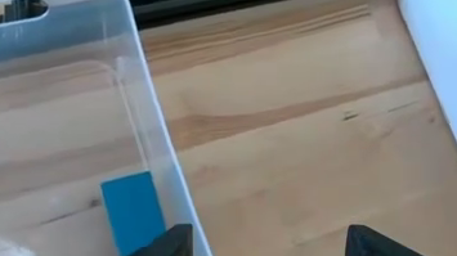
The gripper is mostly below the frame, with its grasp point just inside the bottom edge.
How far forward must the end effector still travel before its fingertips draw level with the blue block? Measure in centimeters. No need to be exact.

about 13 centimeters

Could you tell me how far to the left or right the blue block is from the fingers? Measure in centimeters. No need to be exact.

7 centimeters left

